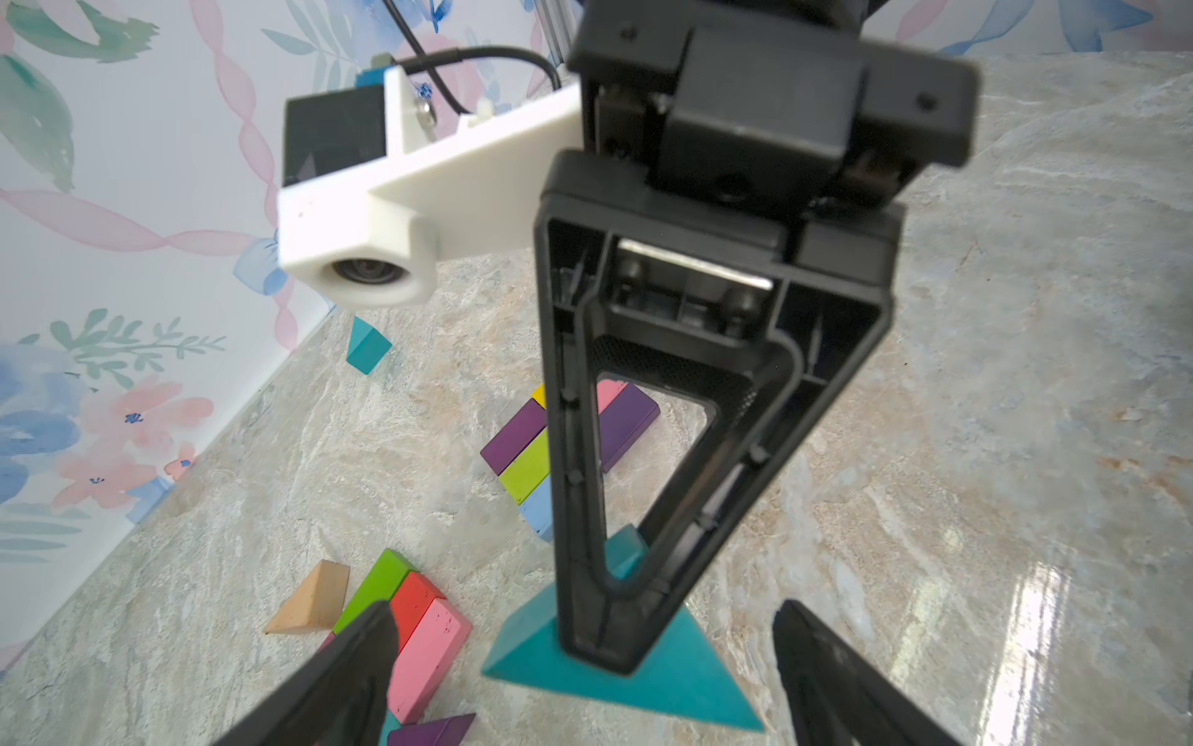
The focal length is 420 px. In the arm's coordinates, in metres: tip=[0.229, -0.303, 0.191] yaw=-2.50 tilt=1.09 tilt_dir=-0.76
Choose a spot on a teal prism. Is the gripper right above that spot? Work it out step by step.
Teal prism: at (701, 689)
Where the gripper would land: (587, 615)
Error right in the image ≈ 0.020 m
Error up in the image ≈ -0.013 m
Image right, in the arm's axes = (cos(yaw), sin(yaw)) = (cos(-2.50), sin(-2.50)) = (-0.801, -0.598)
Image up, in the arm's axes = (-sin(yaw), cos(yaw)) = (0.598, -0.801)
Move = error right · image right + error up · image up = 0.020 · (-0.801, -0.598) + (-0.013) · (0.598, -0.801) = (-0.024, -0.002) m
Goal = tip + move = (0.229, -0.303) + (-0.024, -0.002) = (0.205, -0.305) m
Distance to move = √((-0.024)² + (-0.002)²) = 0.024 m
Lined up (within 0.02 m)? 0.024 ≥ 0.02, so no
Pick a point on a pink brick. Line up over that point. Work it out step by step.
Pink brick: at (426, 653)
Where the gripper would land: (587, 615)
Error right in the image ≈ -0.164 m
Error up in the image ≈ 0.004 m
Image right, in the arm's axes = (cos(yaw), sin(yaw)) = (cos(-2.50), sin(-2.50)) = (-0.801, -0.598)
Image up, in the arm's axes = (-sin(yaw), cos(yaw)) = (0.598, -0.801)
Move = error right · image right + error up · image up = -0.164 · (-0.801, -0.598) + 0.004 · (0.598, -0.801) = (0.134, 0.095) m
Goal = tip + move = (0.229, -0.303) + (0.134, 0.095) = (0.363, -0.208) m
Distance to move = √(0.134² + 0.095²) = 0.164 m
Lined up before the move (within 0.02 m)? 0.164 ≥ 0.02, so no
